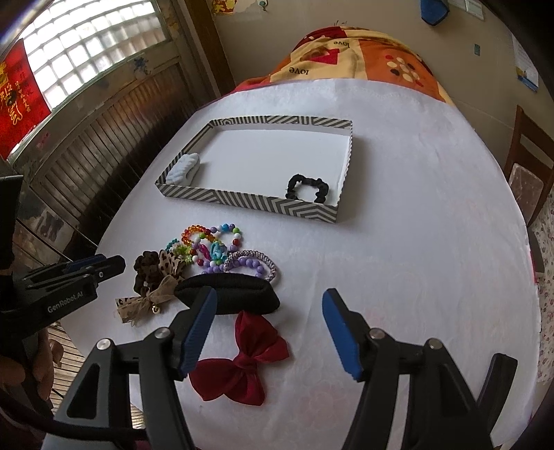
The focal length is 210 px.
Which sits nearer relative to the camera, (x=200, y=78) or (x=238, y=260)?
(x=238, y=260)

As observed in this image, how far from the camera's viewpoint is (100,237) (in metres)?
0.449

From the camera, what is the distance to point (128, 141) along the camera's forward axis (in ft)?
1.553

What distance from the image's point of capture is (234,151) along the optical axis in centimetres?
40.7

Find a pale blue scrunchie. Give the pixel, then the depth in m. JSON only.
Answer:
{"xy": [184, 170], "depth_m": 0.348}

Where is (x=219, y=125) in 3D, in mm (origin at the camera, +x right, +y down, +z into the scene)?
(-118, -271, 459)

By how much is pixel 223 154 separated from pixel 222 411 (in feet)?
1.431

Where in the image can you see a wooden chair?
(526, 173)

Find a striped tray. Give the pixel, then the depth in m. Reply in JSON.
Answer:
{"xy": [242, 201], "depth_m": 0.300}

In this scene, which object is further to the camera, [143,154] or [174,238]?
[143,154]

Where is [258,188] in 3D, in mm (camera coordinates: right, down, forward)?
(-14, -76, 333)

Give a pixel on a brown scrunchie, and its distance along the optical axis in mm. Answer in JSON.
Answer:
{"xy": [145, 267], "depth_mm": 271}

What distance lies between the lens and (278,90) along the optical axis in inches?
17.66

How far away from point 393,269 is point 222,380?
0.750 ft

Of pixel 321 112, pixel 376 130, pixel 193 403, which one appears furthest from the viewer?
pixel 321 112

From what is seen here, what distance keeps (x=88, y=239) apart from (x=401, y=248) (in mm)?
663

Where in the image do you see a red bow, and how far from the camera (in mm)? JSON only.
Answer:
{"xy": [249, 360], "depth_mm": 186}

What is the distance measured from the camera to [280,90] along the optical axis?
446 mm

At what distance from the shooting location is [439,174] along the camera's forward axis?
278 millimetres

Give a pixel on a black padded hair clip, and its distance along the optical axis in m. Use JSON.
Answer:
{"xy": [235, 291], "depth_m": 0.201}

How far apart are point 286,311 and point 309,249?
81 mm

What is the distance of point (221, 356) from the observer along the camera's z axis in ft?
0.691

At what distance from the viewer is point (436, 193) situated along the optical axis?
261mm
